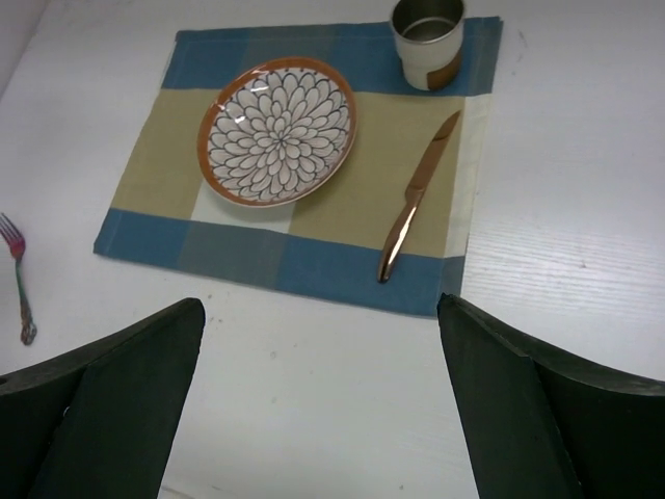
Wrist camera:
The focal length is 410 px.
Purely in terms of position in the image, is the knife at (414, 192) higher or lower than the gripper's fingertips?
Higher.
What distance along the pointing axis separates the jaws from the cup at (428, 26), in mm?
Approximately 414 mm.
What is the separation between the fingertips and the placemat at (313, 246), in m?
Approximately 0.315 m.
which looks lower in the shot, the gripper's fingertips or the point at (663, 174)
The gripper's fingertips.
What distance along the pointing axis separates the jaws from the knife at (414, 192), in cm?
Approximately 25.7 cm.
